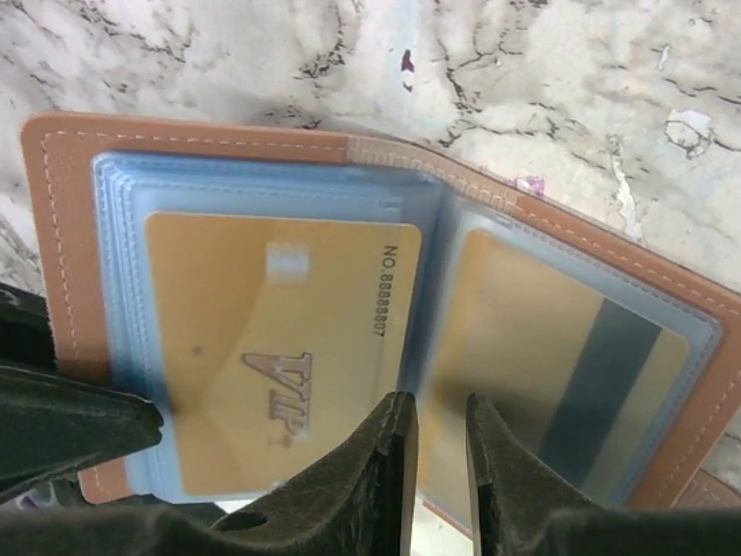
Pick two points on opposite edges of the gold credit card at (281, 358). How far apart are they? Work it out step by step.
Actual size: about 5.4 cm
Opposite edges: (162, 353), (400, 364)
Size in the image = sqrt((400 - 162)^2 + (364 - 353)^2) = 238 px
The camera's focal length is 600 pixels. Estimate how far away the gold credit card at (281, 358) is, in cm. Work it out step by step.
Distance from the camera = focal length * actual size / size in the image = 600 * 5.4 / 238 = 13.6 cm
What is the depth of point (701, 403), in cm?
12.1
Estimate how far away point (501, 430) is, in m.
0.114
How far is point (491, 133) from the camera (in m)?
0.125
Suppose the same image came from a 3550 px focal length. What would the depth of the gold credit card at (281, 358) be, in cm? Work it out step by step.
Distance from the camera = focal length * actual size / size in the image = 3550 * 5.4 / 238 = 80.5 cm
